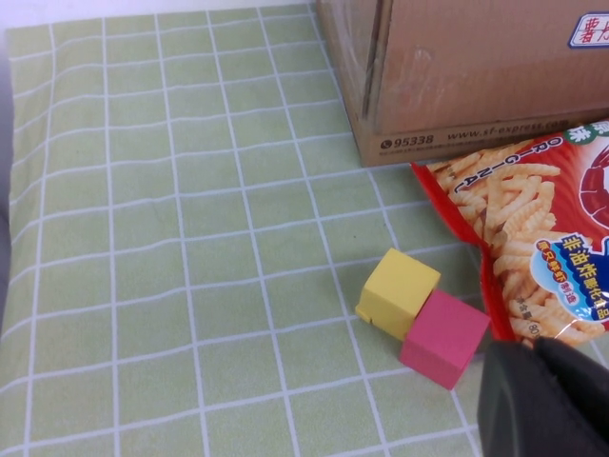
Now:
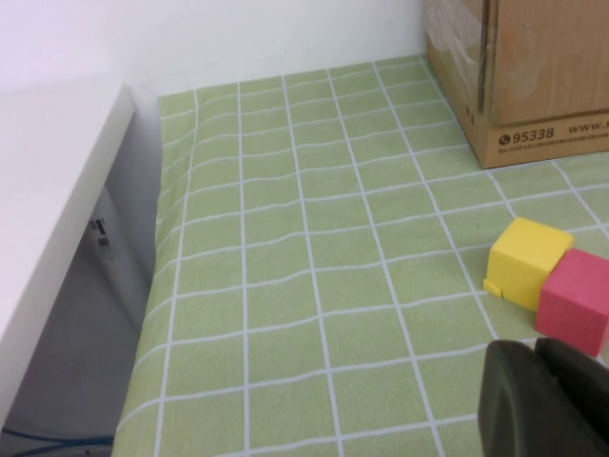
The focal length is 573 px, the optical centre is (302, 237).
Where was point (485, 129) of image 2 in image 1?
[368, 133]
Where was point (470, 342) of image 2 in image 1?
[339, 374]
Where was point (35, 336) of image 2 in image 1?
out of view
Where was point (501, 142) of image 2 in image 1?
[383, 146]
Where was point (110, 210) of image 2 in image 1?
out of view
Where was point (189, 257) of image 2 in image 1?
[50, 264]
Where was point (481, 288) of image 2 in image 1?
[353, 312]
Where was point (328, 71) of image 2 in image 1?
[208, 15]
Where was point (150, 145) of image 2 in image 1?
out of view
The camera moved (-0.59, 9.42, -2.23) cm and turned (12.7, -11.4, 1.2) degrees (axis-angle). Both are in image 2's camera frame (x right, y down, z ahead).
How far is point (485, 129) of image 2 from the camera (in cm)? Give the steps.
Same point in image 1: (368, 133)
Lens distortion: small
Corrected for the turn = (368, 133) rotated by (-12.7, 11.4, -1.2) degrees = (485, 257)
Shift in y = 257 − 129 = 128 px
Pixels from centre = 257 − 237 = 20 px
Depth = (focal length × move down − pixels from centre × move ahead) ÷ shift = (573 × 9.42 − 20 × (-2.23)) ÷ 128 = (5397.66 − (-44.6)) ÷ 128 = 5442.26 ÷ 128 = 42.5 cm
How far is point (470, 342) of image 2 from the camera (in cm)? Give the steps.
Same point in image 1: (339, 374)
Lens distortion: small
Corrected for the turn = (339, 374) rotated by (-12.7, 11.4, -1.2) degrees = (470, 524)
Shift in y = 524 − 342 = 182 px
Pixels from centre = 524 − 237 = 287 px
Depth = (focal length × move down − pixels from centre × move ahead) ÷ shift = (573 × 9.42 − 287 × (-2.23)) ÷ 182 = (5397.66 − (-640.01)) ÷ 182 = 6037.67 ÷ 182 = 33.2 cm
